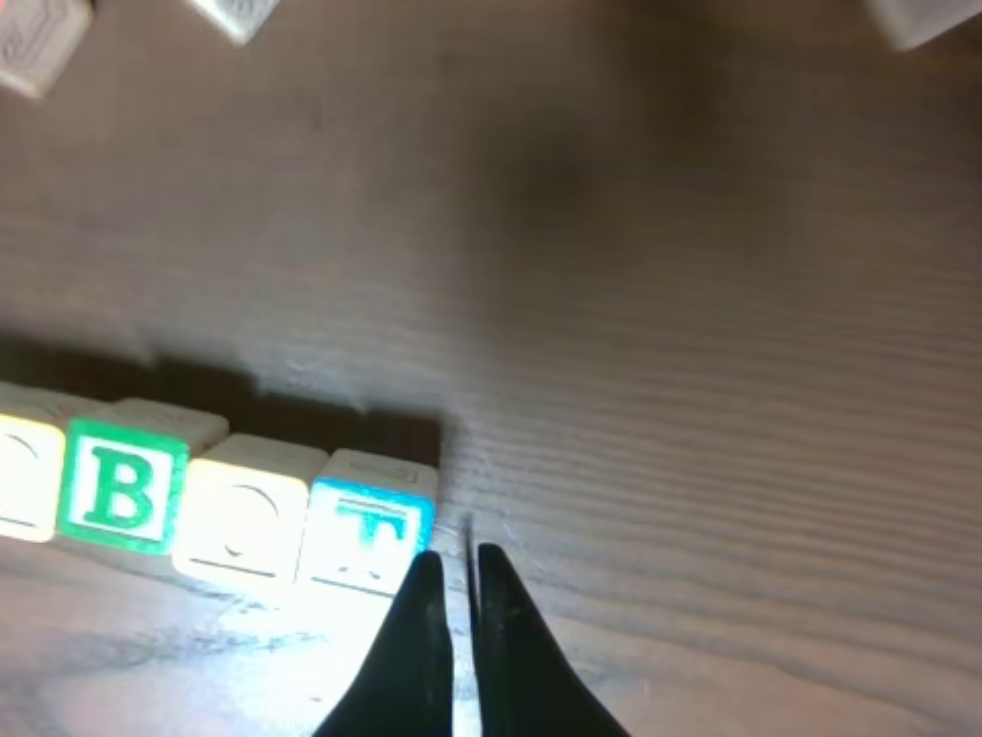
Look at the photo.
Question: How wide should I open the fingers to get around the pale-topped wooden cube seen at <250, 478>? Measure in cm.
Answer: 3.0 centimeters.

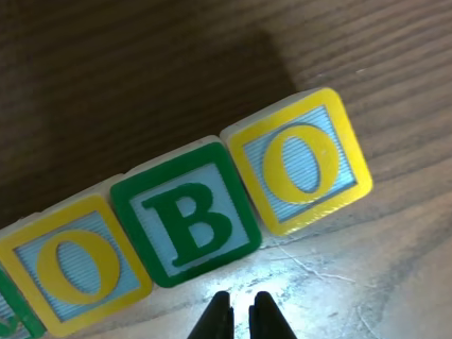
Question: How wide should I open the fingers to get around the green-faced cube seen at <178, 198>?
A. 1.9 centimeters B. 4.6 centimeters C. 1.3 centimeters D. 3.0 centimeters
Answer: D.

